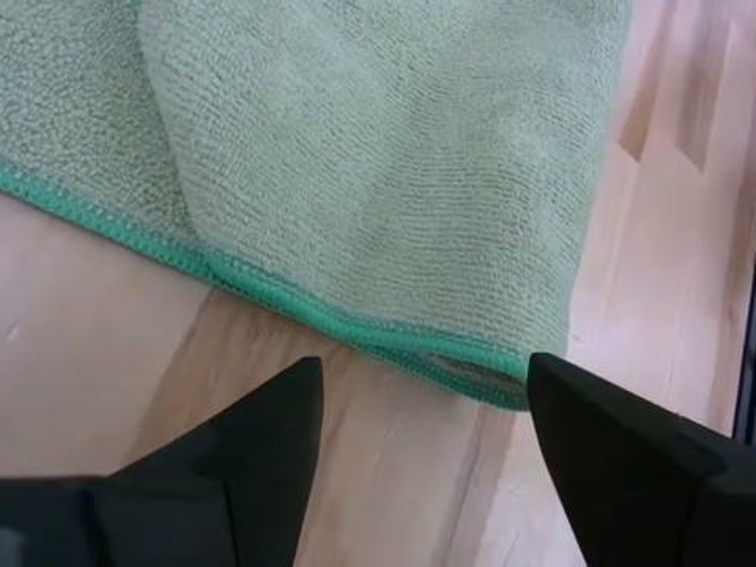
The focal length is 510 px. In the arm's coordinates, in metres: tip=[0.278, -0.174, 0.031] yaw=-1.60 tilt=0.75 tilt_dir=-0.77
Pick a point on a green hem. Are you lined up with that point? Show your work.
Green hem: pixel (388, 339)
Where the gripper would land if lowered vertically: (341, 378)
Error right in the image ≈ 0.004 m
Error up in the image ≈ 0.010 m
Image right, in the arm's axes = (cos(yaw), sin(yaw)) = (cos(-1.60), sin(-1.60)) = (-0.029, -1.000)
Image up, in the arm's axes = (-sin(yaw), cos(yaw)) = (1.000, -0.029)
Move = error right · image right + error up · image up = 0.004 · (-0.029, -1.000) + 0.010 · (1.000, -0.029) = (0.010, -0.004) m
New position = tip + move = (0.278, -0.174) + (0.010, -0.004) = (0.288, -0.178) m
Distance to move = √(0.010² + (-0.004)²) = 0.011 m
Lined up (within 0.02 m)? 0.011 < 0.02, so yes
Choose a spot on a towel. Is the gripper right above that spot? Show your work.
Towel: pixel (334, 150)
Where the gripper would land if lowered vertically: (341, 378)
Error right in the image ≈ -0.009 m
Error up in the image ≈ 0.061 m
Image right, in the arm's axes = (cos(yaw), sin(yaw)) = (cos(-1.60), sin(-1.60)) = (-0.029, -1.000)
Image up, in the arm's axes = (-sin(yaw), cos(yaw)) = (1.000, -0.029)
Move = error right · image right + error up · image up = -0.009 · (-0.029, -1.000) + 0.061 · (1.000, -0.029) = (0.061, 0.007) m
New position = tip + move = (0.278, -0.174) + (0.061, 0.007) = (0.339, -0.167) m
Distance to move = √(0.061² + 0.007²) = 0.061 m
Lined up (within 0.02 m)? 0.061 ≥ 0.02, so no
